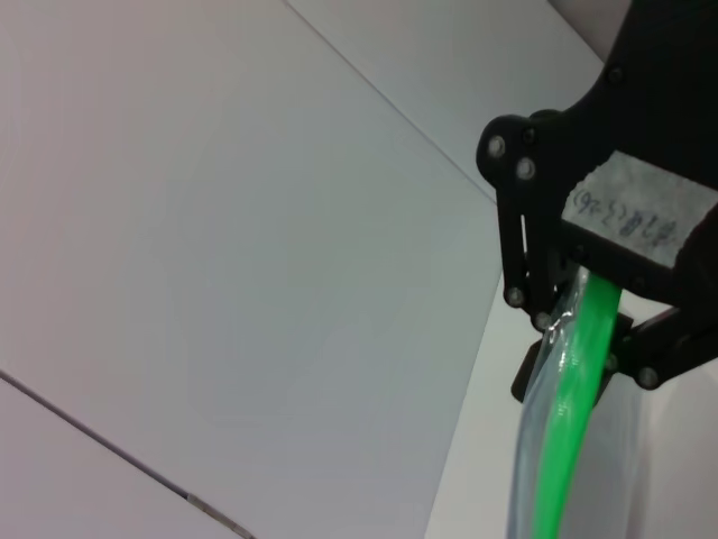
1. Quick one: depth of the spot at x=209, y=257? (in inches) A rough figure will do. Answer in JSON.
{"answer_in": 17}
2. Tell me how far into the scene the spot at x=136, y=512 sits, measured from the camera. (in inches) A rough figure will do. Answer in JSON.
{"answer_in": 15}
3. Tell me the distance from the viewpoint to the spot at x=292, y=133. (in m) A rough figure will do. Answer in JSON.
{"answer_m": 0.47}
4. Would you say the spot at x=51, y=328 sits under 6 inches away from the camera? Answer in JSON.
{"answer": false}
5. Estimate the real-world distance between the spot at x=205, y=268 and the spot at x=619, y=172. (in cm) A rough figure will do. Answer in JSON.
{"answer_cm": 35}
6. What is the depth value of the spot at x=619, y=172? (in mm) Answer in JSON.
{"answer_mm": 89}
